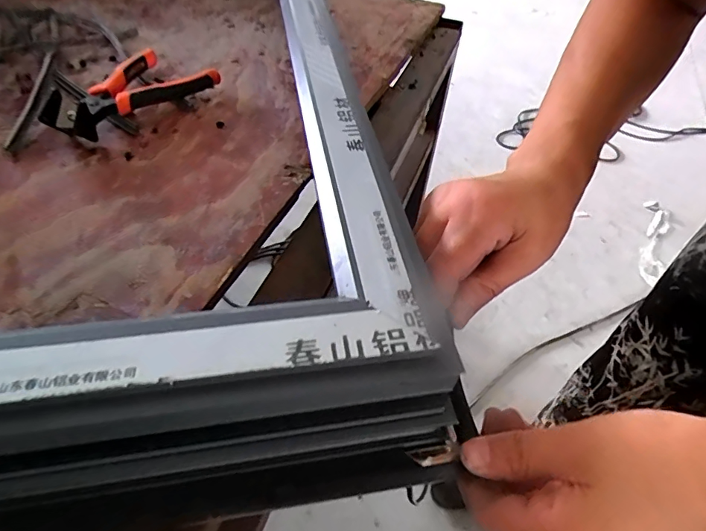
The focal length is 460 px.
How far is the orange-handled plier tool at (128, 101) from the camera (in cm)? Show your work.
Edge pixels: (65, 133), (214, 69)
Physical size parallel to the image plane: about 16.2 cm
Size in pixels = sqrt((214 - 65)^2 + (133 - 69)^2) = 162 px
Distance = focal length * physical size / size in pixels = 460 * 16.2 / 162 = 46.0 cm
